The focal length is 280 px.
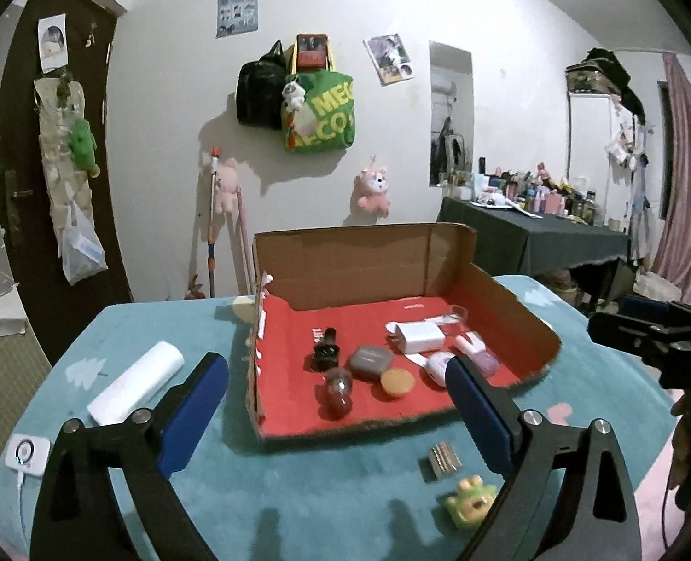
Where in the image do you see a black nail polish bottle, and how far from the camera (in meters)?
[326,347], 0.351 meters

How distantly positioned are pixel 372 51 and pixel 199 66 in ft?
2.838

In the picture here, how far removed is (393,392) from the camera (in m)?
0.288

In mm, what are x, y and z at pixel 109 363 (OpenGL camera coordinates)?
(-358, -128, -307)

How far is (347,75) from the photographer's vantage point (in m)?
1.046

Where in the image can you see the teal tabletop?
(337, 513)

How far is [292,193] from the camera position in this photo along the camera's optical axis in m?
1.335

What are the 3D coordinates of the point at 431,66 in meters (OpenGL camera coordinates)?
(0.480, 1.161, -1.174)

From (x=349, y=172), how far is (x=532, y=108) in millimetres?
1431

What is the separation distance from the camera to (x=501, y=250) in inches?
42.64

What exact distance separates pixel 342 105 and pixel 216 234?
0.866 metres

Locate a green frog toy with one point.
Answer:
[470,509]

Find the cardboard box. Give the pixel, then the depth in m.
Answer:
(361, 269), 0.461 m

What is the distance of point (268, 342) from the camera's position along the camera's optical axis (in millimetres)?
345

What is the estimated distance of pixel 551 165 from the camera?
1577mm

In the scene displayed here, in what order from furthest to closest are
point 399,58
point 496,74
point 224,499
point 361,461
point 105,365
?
point 496,74 → point 399,58 → point 105,365 → point 361,461 → point 224,499

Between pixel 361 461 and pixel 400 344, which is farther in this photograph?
pixel 400 344

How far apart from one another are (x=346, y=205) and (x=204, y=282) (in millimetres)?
872

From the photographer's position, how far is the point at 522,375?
313 millimetres

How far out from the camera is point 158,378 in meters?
0.277

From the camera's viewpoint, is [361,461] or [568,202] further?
[568,202]
